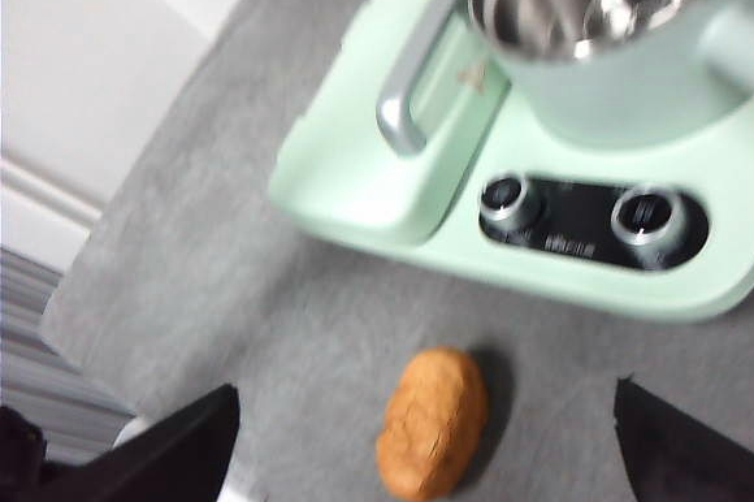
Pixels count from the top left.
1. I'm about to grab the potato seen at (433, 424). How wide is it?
approximately 6.1 centimetres
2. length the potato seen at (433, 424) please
approximately 9.0 centimetres
